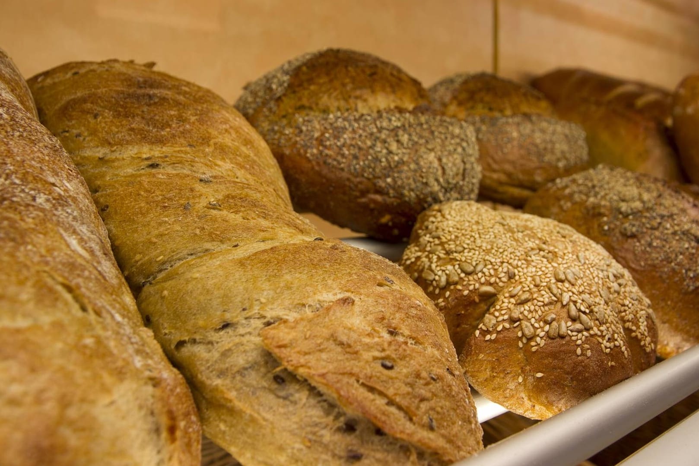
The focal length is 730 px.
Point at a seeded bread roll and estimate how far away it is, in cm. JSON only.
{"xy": [530, 306], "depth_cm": 28.8}
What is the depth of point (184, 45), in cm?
40.5
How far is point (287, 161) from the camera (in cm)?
34.8
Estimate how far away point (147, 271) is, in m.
0.248
